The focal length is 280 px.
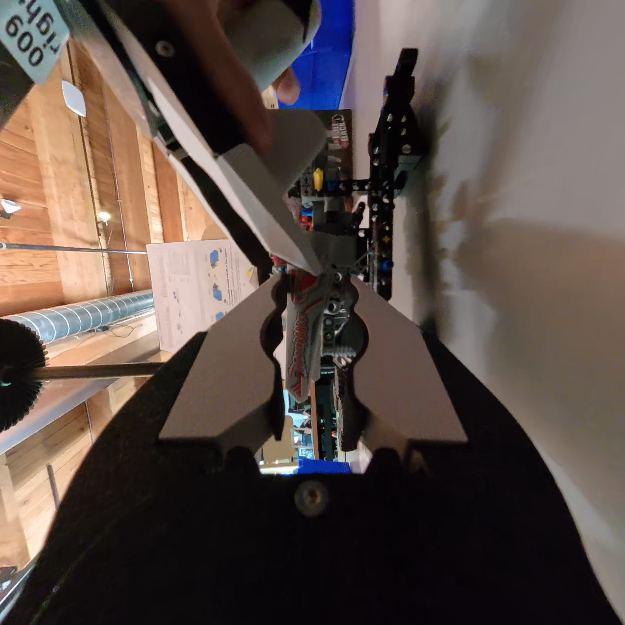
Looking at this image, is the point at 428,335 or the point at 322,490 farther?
the point at 428,335

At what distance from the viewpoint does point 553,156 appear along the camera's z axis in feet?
0.26

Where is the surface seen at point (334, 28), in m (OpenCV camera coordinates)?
(0.026, -0.346, 0.330)

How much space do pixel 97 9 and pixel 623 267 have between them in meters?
0.18

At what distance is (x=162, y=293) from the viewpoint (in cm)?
71.5

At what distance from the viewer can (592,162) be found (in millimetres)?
69

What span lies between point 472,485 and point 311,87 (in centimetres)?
51.1

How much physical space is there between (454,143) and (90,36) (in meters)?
0.17

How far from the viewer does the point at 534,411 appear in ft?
0.30

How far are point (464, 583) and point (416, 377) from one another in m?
0.04

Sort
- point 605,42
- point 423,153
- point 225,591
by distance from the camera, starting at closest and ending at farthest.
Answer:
point 225,591 → point 605,42 → point 423,153

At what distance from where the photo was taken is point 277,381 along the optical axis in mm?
77

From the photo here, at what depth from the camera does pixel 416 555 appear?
0.04 m

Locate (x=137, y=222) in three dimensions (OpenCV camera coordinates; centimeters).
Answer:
(-264.2, -136.8, 419.4)

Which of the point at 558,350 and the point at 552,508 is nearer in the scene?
the point at 552,508

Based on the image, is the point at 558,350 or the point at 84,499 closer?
the point at 84,499

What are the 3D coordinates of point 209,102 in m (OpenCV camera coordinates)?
(-0.039, -0.080, 0.104)

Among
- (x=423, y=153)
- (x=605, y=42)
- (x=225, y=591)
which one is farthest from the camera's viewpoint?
(x=423, y=153)

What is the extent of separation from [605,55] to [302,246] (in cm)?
10.3

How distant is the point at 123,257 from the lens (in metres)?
4.08

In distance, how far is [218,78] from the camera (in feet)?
0.35

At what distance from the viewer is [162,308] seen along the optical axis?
2.382ft

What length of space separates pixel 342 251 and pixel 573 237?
10.2cm
